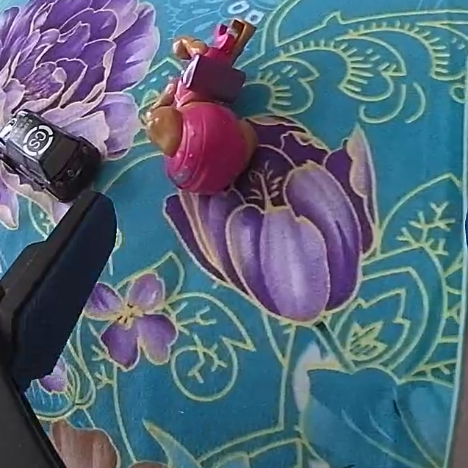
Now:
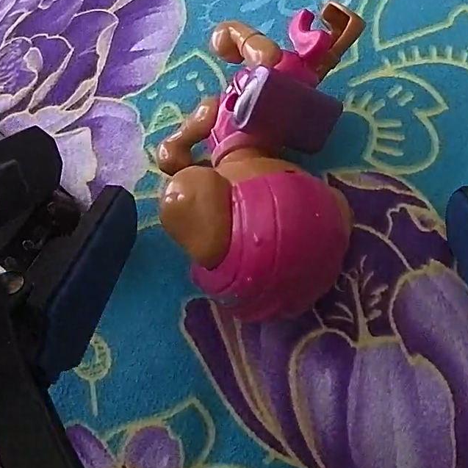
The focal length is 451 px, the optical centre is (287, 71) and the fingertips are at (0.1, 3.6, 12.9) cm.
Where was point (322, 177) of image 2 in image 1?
[240, 117]
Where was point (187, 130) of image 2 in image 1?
[162, 99]
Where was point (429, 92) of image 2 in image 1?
[307, 67]
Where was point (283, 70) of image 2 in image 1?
[209, 56]
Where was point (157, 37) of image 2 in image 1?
[142, 52]
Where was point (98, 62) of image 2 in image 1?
[105, 71]
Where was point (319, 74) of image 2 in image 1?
[232, 58]
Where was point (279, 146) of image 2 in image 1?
[211, 99]
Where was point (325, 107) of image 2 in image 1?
[234, 75]
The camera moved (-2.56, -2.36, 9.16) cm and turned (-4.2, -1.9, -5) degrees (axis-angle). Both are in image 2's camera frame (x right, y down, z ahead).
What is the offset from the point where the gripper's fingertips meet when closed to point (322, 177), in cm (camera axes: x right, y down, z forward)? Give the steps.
Same point in image 1: (240, 117)
Lens distortion: small
Corrected for the turn = (240, 117) rotated by (4.2, 1.9, 5) degrees = (253, 80)
Disparity in y = 80 - 177 = -97 px
Pixels from centre = 80 - 71 = 9 px
Depth = (focal length · move down - pixels from centre · move ahead) / disparity = (451 · (-2.36) - 9 · 9.16) / (-97) = (-1064.36 - 82.44) / (-97) = -1146.8 / (-97) = 11.8 cm
Right of the camera = (x - centre x) · depth / focal length = (322 - 287) · 11.8 / 451 = 0.9 cm
Down from the camera = (y - centre y) · depth / focal length = (177 - 71) · 11.8 / 451 = 2.8 cm
Offset = (right, down, depth) - fingertips = (0.9, 2.8, 11.8) - (0.1, 3.6, 12.9) = (0.8, -0.8, -1.1) cm
If I closed now, would that point be between the fingertips? maybe
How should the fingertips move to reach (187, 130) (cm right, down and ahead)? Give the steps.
Same point in image 1: (162, 99)
Lens distortion: small
Corrected for the turn = (162, 99) rotated by (4.2, 1.9, 5) degrees = (178, 56)
Disparity in y = 56 - 130 = -74 px
Pixels from centre = 56 - 71 = -15 px
Depth = (focal length · move down - pixels from centre · move ahead) / disparity = (451 · (-2.36) - (-15) · 9.16) / (-74) = (-1064.36 - (-137.4)) / (-74) = -926.96 / (-74) = 12.5 cm
Right of the camera = (x - centre x) · depth / focal length = (187 - 287) · 12.5 / 451 = -2.8 cm
Down from the camera = (y - centre y) · depth / focal length = (130 - 71) · 12.5 / 451 = 1.6 cm
Offset = (right, down, depth) - fingertips = (-2.8, 1.6, 12.5) - (0.1, 3.6, 12.9) = (-2.9, -2.0, -0.4) cm
If I closed now, would that point be between the fingertips? no
